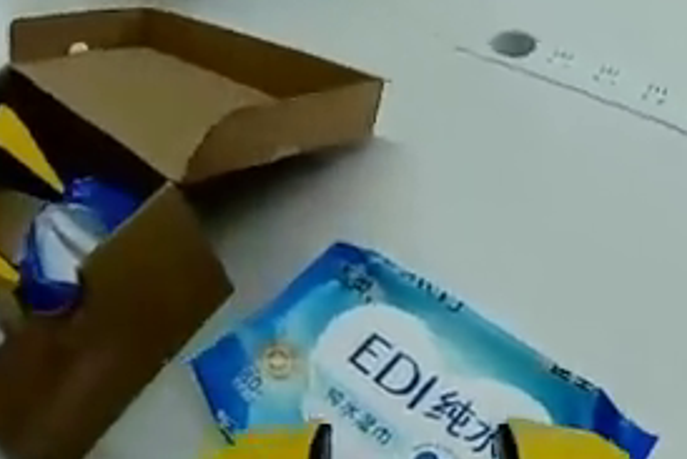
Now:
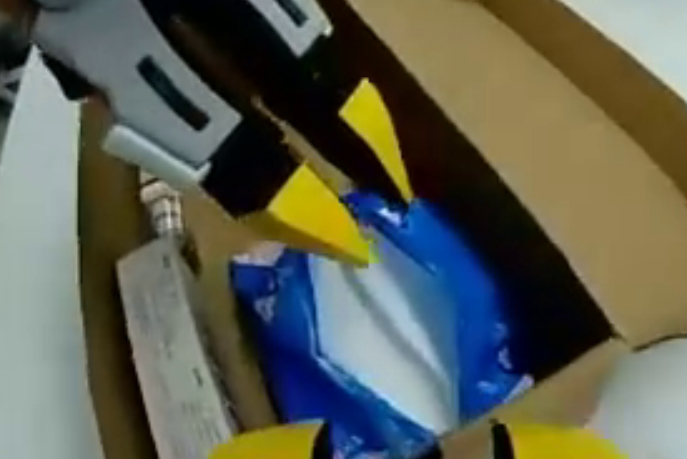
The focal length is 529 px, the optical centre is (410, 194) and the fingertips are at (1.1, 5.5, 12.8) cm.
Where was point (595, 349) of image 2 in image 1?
[153, 197]
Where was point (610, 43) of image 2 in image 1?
[220, 28]
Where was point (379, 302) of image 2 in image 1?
[77, 245]
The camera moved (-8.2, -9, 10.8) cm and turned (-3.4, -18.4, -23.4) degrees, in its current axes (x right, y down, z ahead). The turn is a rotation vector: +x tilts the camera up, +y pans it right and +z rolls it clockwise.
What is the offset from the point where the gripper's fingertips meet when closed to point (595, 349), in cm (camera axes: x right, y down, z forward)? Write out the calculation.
In image 1: (153, 197)
Lens distortion: too large to triangulate
Depth by eye ≈ 14.1 cm
Right of the camera ≈ 5.3 cm
Down from the camera ≈ 4.5 cm
From the fingertips = (right, down, depth) - fingertips = (5.3, 4.5, 14.1) - (1.1, 5.5, 12.8) = (4.2, -1.0, 1.3) cm
Between the fingers? maybe
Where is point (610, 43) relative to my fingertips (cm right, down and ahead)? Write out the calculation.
In image 1: (220, 28)
Lens distortion: too large to triangulate
Depth by eye ≈ 30.8 cm
Right of the camera ≈ 12.7 cm
Down from the camera ≈ -9.5 cm
From the fingertips = (right, down, depth) - fingertips = (12.7, -9.5, 30.8) - (1.1, 5.5, 12.8) = (11.6, -15.0, 18.0) cm
Between the fingers? no
